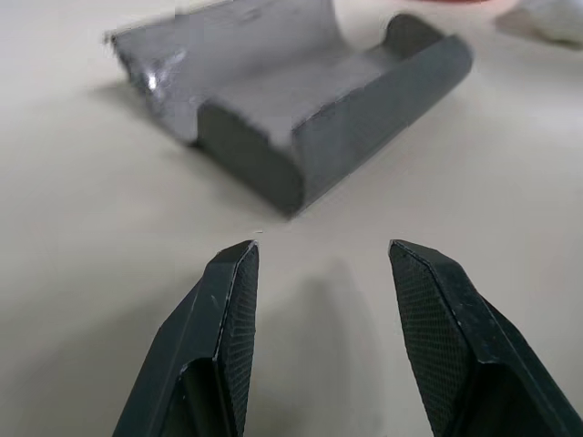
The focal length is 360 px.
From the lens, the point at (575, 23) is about 27 cm away.
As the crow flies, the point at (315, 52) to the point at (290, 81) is 4 cm.
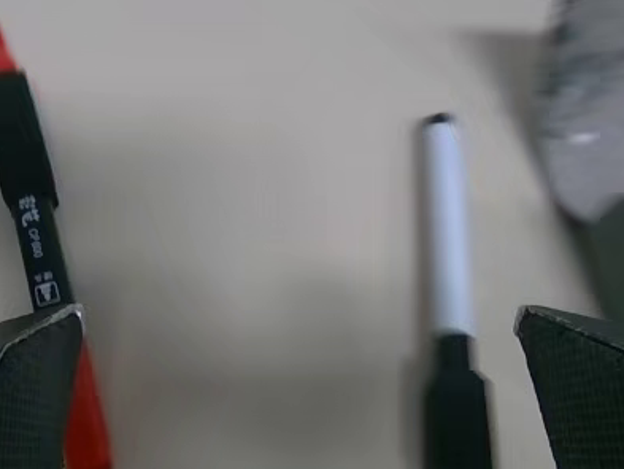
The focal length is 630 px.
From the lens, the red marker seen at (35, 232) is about 15 cm away.
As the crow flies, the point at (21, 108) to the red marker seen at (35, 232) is 4 cm.
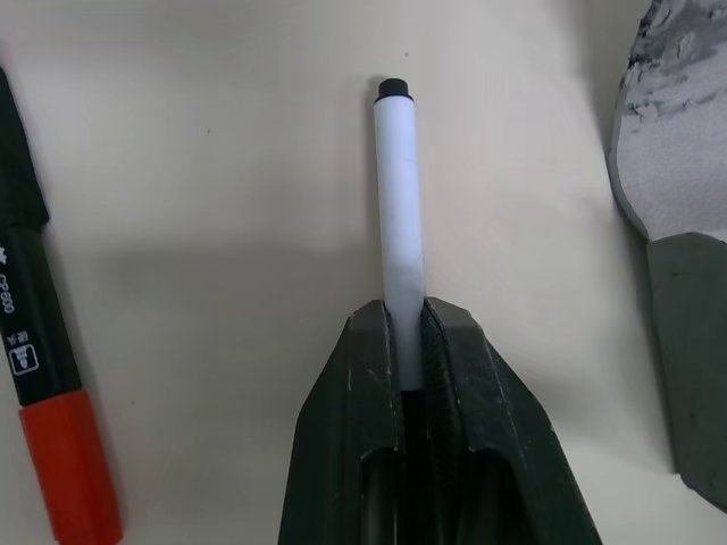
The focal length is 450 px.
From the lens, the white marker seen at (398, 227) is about 10 cm away.
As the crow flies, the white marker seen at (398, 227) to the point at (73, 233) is 8 cm.
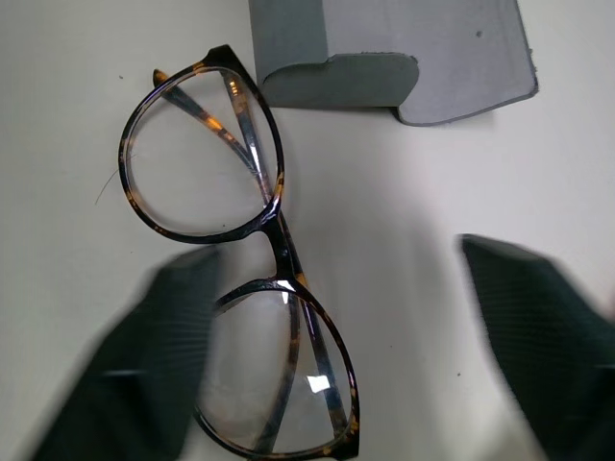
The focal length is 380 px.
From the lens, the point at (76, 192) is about 11 cm away.
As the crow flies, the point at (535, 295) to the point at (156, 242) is 10 cm.
